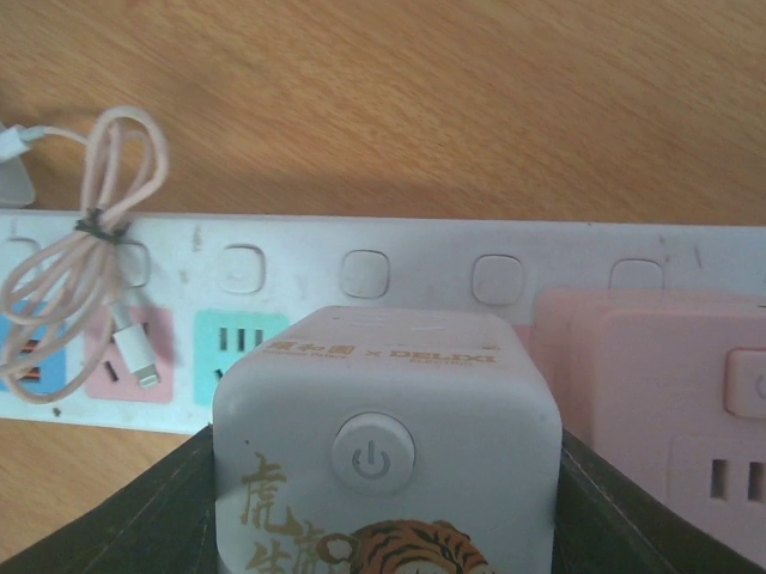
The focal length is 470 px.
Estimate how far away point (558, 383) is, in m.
0.112
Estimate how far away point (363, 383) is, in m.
0.070
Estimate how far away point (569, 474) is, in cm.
6.8
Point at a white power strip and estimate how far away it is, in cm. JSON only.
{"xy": [230, 280], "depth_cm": 15.7}
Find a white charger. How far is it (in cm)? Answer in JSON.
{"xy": [387, 439], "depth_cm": 6.8}
